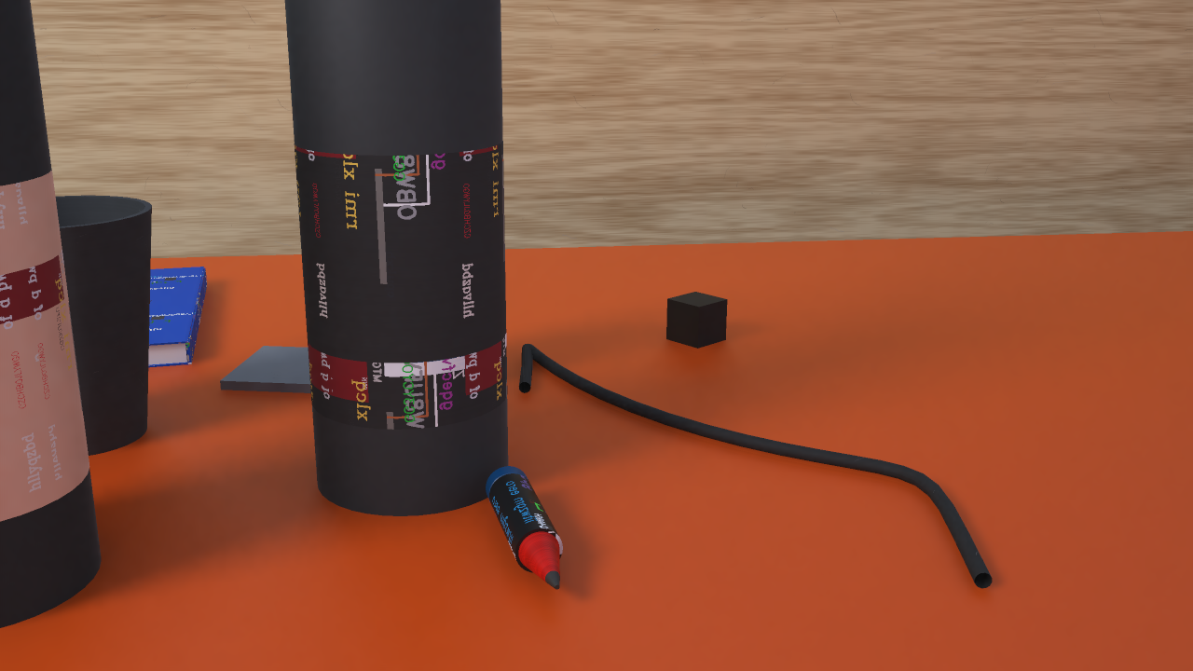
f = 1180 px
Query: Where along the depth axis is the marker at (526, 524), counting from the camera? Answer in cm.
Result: 45.8 cm
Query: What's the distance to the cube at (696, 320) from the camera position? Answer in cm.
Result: 73.7 cm
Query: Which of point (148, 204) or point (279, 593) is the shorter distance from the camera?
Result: point (279, 593)
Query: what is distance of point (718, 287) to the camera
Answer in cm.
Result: 89.0 cm
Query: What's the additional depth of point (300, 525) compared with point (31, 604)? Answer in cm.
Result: 7.5 cm
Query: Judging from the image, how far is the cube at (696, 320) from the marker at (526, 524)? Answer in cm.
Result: 30.5 cm
